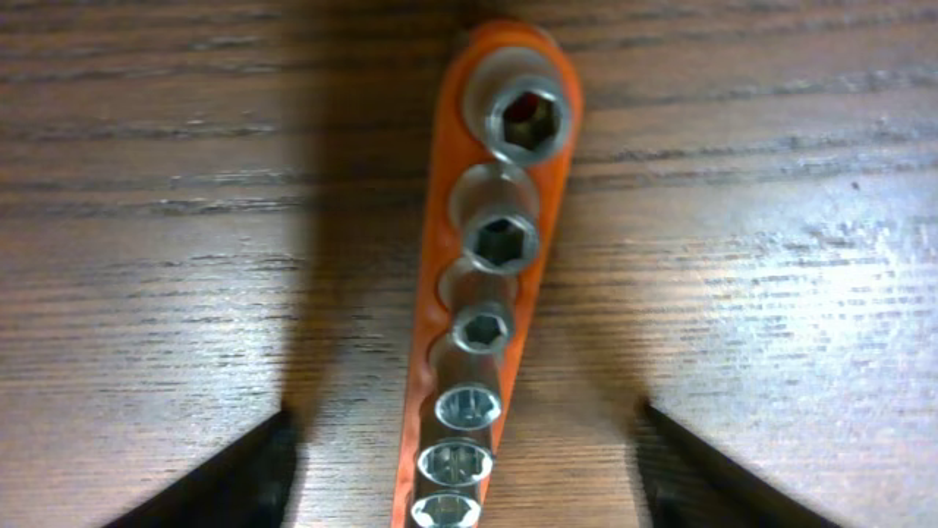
Relative to the gripper's fingertips, the orange socket rail @ 460,151 is positioned 0 millimetres left, 60 millimetres up and 19 millimetres back.
